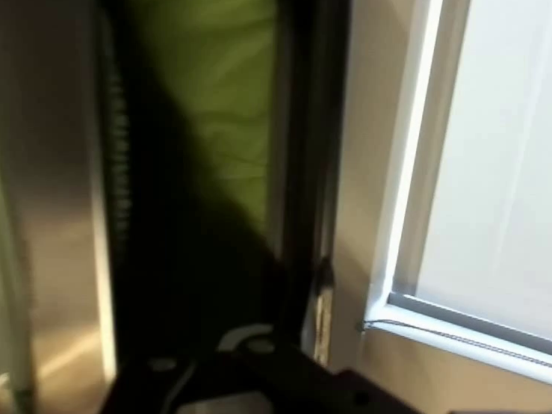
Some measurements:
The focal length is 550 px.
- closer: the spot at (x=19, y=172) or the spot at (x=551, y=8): The spot at (x=19, y=172).
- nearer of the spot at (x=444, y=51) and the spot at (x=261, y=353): The spot at (x=261, y=353).
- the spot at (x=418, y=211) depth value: 795 mm.
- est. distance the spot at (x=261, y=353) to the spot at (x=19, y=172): 107 mm.
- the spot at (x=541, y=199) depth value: 706 mm.
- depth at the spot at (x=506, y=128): 714 mm.
